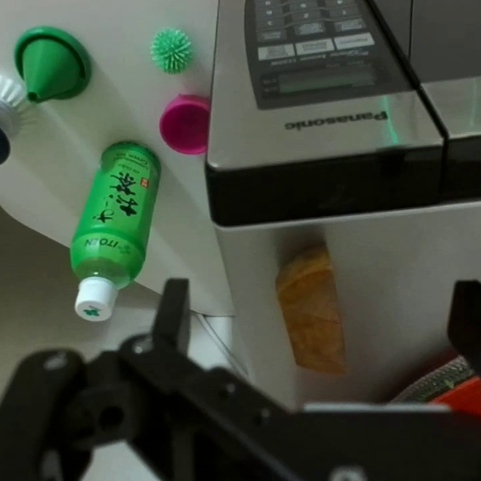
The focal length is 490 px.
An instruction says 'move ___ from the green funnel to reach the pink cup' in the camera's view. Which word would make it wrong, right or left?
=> Left
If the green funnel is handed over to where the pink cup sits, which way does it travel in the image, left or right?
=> Right
